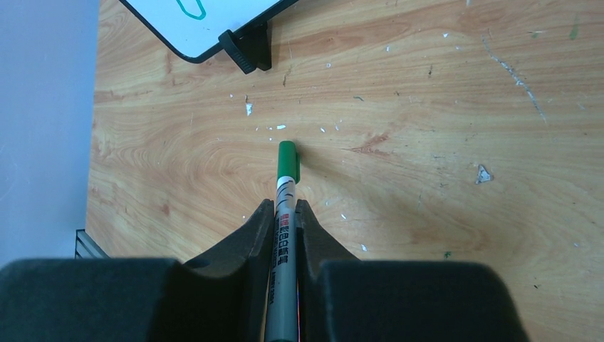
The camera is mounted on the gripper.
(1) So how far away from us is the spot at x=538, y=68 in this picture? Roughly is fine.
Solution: 5 inches
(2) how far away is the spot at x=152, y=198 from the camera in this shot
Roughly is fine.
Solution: 14 inches
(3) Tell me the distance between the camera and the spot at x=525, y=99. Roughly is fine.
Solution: 5 inches
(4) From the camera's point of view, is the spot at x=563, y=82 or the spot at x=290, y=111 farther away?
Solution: the spot at x=290, y=111
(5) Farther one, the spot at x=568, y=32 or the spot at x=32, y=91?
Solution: the spot at x=32, y=91
